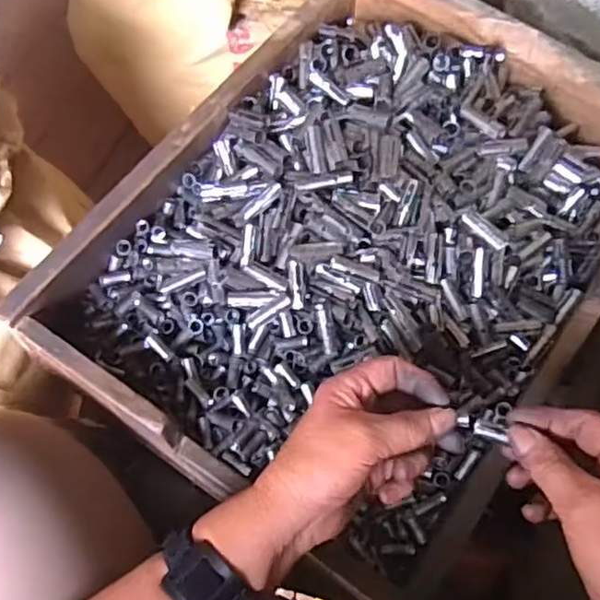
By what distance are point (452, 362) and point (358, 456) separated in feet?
0.56

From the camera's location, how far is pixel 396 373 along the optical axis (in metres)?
0.43

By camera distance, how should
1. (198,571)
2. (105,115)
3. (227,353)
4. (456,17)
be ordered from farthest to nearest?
1. (105,115)
2. (456,17)
3. (227,353)
4. (198,571)

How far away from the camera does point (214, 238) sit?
52.1 centimetres

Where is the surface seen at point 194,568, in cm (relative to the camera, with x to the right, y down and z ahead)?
(-5.8, 14.9, 35.8)

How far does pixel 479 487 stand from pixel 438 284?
0.15 metres

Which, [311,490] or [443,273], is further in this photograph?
[443,273]

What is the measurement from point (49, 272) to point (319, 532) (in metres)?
0.26

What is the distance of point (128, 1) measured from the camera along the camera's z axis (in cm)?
79.0

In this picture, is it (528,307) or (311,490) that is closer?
(311,490)

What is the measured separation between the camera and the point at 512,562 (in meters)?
0.65

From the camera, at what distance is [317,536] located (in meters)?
0.39

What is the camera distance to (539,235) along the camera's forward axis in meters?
0.55

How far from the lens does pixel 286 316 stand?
519 millimetres

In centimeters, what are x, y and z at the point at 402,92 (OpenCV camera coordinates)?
(8.1, -16.5, 55.7)

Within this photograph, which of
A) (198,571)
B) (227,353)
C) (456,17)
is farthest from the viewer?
(456,17)

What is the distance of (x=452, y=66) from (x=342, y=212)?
0.16m

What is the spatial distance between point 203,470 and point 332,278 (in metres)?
0.17

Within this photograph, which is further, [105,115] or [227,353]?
[105,115]

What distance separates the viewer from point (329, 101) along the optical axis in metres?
0.56

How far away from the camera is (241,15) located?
2.583ft

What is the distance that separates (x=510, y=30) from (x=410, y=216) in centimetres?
19.1

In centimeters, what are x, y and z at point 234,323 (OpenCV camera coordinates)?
(-5.1, 1.9, 51.3)
